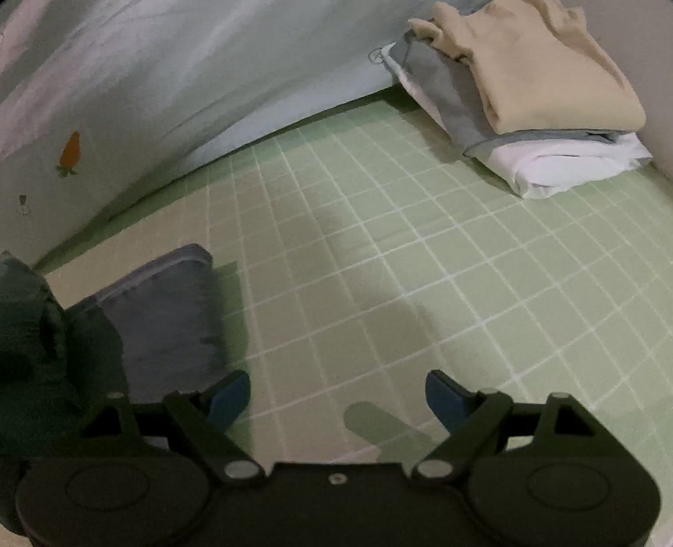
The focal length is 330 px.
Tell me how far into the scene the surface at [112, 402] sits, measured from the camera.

The distance from the camera to the surface at [112, 402] comes out to 0.07 metres.

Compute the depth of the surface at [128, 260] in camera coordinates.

The surface at [128, 260] has a depth from the camera of 0.36 metres.

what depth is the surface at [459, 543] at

Relative to the camera, the surface at [459, 543] sits at a depth of 0.03 metres.

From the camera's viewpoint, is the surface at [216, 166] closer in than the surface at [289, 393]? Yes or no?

no

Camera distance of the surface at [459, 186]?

From the lens, the surface at [459, 186] is about 0.31 metres away.

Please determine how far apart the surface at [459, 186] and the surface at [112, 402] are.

Between the surface at [459, 186] and the surface at [112, 402], the distance is 0.32 metres.

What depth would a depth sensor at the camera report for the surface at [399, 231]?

The range from the camera to the surface at [399, 231] is 0.28 metres.

